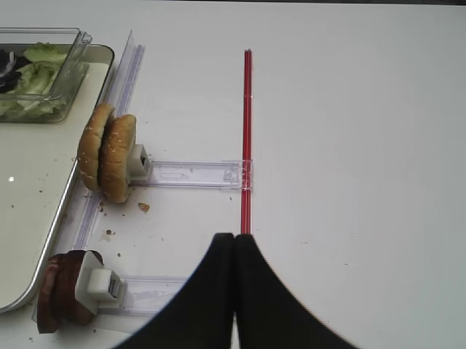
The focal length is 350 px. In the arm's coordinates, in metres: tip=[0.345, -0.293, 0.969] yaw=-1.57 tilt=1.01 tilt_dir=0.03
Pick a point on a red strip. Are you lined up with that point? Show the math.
Red strip: at (248, 54)
Going straight down, the gripper lands at: (242, 346)
Gap right in the picture ≈ 0.012 m
Gap up in the picture ≈ 0.384 m
Picture right, in the arm's axes = (cos(yaw), sin(yaw)) = (cos(-1.57), sin(-1.57)) = (0.001, -1.000)
Picture up, in the arm's axes = (-sin(yaw), cos(yaw)) = (1.000, 0.001)
Move = gap right × picture right + gap up × picture up = 0.012 × (0.001, -1.000) + 0.384 × (1.000, 0.001) = (0.384, -0.012) m
New position = tip + move = (0.345, -0.293) + (0.384, -0.012) = (0.729, -0.305) m
Distance to move = √(0.384² + (-0.012)²) = 0.384 m
Lined up (within 0.02 m)? 0.384 ≥ 0.02, so no
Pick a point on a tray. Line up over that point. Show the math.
Tray: at (38, 153)
Going straight down, the gripper lands at: (242, 346)
Gap right in the picture ≈ -0.232 m
Gap up in the picture ≈ 0.199 m
Picture right, in the arm's axes = (cos(yaw), sin(yaw)) = (cos(-1.57), sin(-1.57)) = (0.001, -1.000)
Picture up, in the arm's axes = (-sin(yaw), cos(yaw)) = (1.000, 0.001)
Move = gap right × picture right + gap up × picture up = -0.232 × (0.001, -1.000) + 0.199 × (1.000, 0.001) = (0.199, 0.232) m
New position = tip + move = (0.345, -0.293) + (0.199, 0.232) = (0.544, -0.061) m
Distance to move = √(0.199² + 0.232²) = 0.306 m
Lined up before moving (within 0.02 m)? 0.306 ≥ 0.02, so no
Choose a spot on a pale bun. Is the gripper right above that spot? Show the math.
Pale bun: at (119, 142)
Going straight down, the gripper lands at: (242, 346)
Gap right in the picture ≈ -0.112 m
Gap up in the picture ≈ 0.158 m
Picture right, in the arm's axes = (cos(yaw), sin(yaw)) = (cos(-1.57), sin(-1.57)) = (0.001, -1.000)
Picture up, in the arm's axes = (-sin(yaw), cos(yaw)) = (1.000, 0.001)
Move = gap right × picture right + gap up × picture up = -0.112 × (0.001, -1.000) + 0.158 × (1.000, 0.001) = (0.158, 0.112) m
New position = tip + move = (0.345, -0.293) + (0.158, 0.112) = (0.503, -0.181) m
Distance to move = √(0.158² + 0.112²) = 0.194 m
Lined up (within 0.02 m)? 0.194 ≥ 0.02, so no
